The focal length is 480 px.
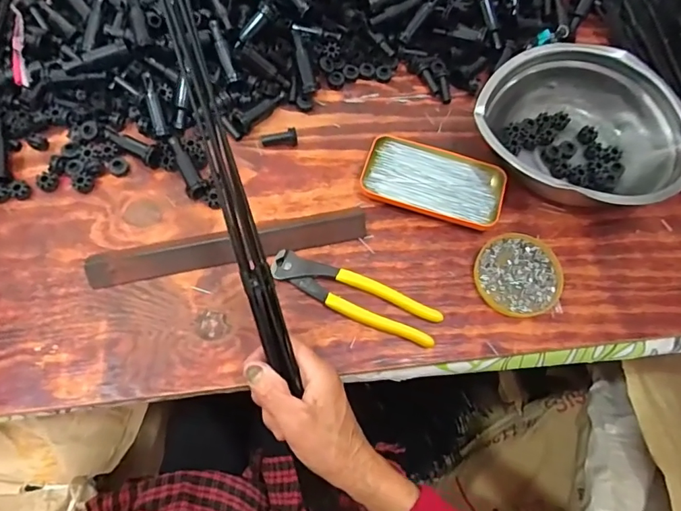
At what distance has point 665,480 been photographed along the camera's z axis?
559mm

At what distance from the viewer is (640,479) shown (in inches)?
23.31

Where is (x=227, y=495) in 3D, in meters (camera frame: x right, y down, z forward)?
(-0.133, 0.283, 0.566)

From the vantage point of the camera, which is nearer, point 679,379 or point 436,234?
point 436,234

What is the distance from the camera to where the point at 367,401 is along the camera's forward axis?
1178mm

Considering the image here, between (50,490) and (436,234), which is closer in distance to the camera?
(436,234)

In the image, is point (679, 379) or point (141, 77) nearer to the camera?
point (141, 77)

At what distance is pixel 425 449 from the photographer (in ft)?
3.614

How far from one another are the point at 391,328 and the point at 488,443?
2.192ft

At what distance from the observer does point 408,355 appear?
0.447 metres

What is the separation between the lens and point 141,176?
0.503 m

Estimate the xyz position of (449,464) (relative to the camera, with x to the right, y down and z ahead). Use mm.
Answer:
(238, 456, 1048)

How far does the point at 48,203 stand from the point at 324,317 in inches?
11.87

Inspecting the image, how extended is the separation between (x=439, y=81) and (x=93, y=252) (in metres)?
0.418

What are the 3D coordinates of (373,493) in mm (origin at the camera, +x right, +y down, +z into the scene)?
(26, 182, 367)

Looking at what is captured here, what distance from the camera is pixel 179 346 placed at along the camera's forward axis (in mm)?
438

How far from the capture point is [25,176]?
0.492 meters

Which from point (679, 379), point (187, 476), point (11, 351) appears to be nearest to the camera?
point (11, 351)

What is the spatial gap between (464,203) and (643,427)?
0.381 metres

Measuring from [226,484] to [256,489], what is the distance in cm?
3.9

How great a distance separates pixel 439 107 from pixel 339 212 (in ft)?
0.613

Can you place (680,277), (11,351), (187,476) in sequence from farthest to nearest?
(187,476) → (680,277) → (11,351)

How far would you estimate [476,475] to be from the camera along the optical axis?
978mm
